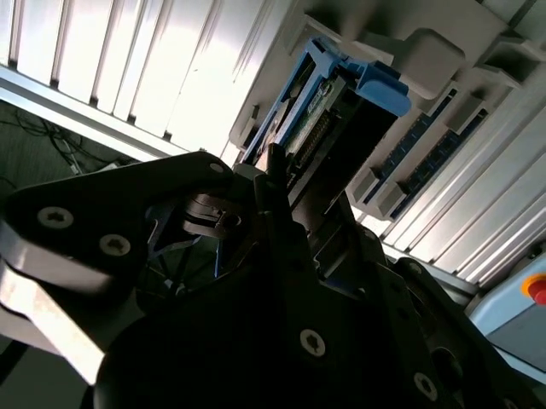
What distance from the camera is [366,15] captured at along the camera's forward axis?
0.293 meters

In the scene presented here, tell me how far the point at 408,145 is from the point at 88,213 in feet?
1.035

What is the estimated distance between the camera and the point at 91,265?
0.064 m

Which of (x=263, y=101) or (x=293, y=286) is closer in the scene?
(x=293, y=286)

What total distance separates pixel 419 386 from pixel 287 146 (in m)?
0.116

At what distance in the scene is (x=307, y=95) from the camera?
0.158m

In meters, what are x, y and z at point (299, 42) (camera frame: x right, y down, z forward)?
(0.025, -0.142, 0.295)

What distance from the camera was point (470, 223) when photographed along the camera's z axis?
1.330ft

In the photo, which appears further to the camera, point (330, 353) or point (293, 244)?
point (293, 244)

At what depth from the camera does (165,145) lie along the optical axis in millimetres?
366

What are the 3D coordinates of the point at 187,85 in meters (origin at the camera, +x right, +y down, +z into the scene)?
(-0.084, -0.117, 0.334)

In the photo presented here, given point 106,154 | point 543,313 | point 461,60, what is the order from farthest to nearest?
point 106,154 → point 543,313 → point 461,60

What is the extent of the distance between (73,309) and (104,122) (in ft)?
1.106

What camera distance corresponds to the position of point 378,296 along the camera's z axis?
91mm

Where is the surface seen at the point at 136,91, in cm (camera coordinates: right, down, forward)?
(-13.6, -11.2, 33.8)

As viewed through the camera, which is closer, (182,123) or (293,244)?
(293,244)

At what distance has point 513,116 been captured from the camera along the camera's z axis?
1.114 feet

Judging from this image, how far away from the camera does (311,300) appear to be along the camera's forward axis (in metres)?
0.077

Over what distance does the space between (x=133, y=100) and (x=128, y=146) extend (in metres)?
0.050

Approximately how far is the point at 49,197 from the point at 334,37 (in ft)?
0.851

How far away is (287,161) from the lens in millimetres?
138

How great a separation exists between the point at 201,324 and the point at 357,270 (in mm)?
60

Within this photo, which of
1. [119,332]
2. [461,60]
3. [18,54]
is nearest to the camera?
[119,332]
